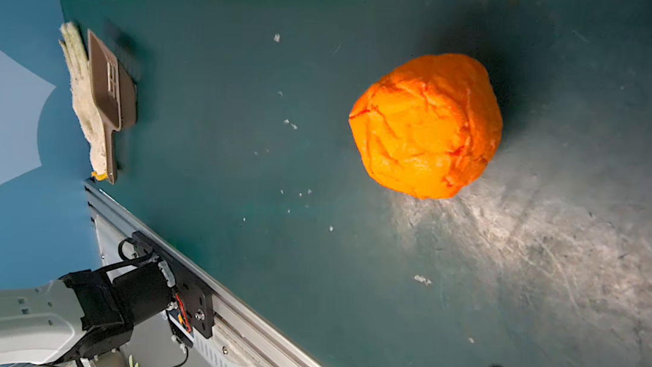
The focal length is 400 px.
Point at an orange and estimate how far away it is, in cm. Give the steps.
Location: (424, 118)
Edges: (360, 152), (497, 106)
Span in pixels = √((497 - 360)² + (152 - 106)²) = 145 px
Real span ≈ 6.2 cm
Distance from the camera = focal length · real span / span in pixels = 400 · 6.2 / 145 = 17.1 cm
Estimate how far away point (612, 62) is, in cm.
16.8
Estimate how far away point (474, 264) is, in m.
0.23
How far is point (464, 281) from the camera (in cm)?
24.0
